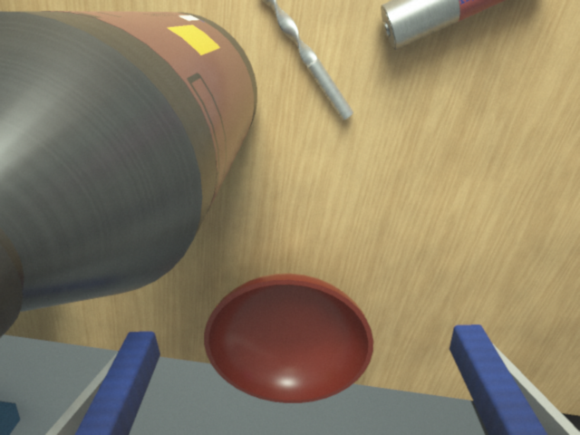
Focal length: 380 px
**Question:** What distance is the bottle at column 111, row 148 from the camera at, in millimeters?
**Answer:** 69 millimeters

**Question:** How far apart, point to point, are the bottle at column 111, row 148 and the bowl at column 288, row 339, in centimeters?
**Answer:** 20.6 centimeters

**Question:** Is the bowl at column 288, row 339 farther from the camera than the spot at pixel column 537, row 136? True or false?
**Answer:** true

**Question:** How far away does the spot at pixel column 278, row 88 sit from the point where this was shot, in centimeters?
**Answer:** 18.0 centimeters

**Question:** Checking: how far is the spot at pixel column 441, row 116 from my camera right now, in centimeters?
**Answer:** 18.3 centimeters

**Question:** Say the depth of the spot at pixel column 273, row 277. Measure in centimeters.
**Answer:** 20.3 centimeters

